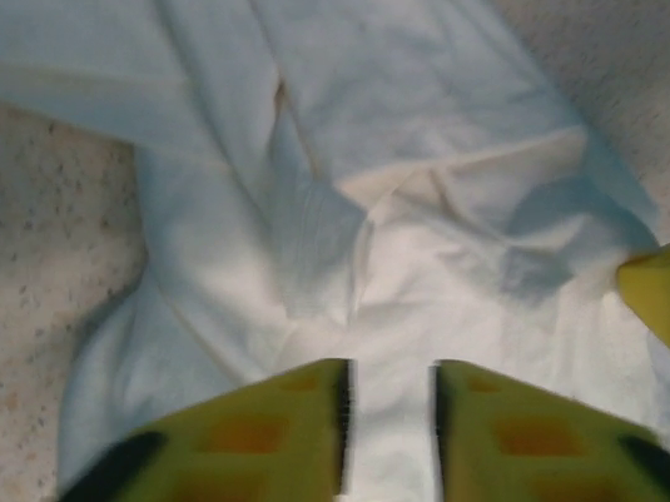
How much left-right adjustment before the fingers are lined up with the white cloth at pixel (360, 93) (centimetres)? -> 1.2 centimeters to the left
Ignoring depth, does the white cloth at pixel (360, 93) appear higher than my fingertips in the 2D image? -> Yes
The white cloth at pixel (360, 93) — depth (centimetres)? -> Approx. 17.9 centimeters
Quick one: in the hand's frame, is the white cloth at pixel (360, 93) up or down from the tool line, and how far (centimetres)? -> 2.8 centimeters up
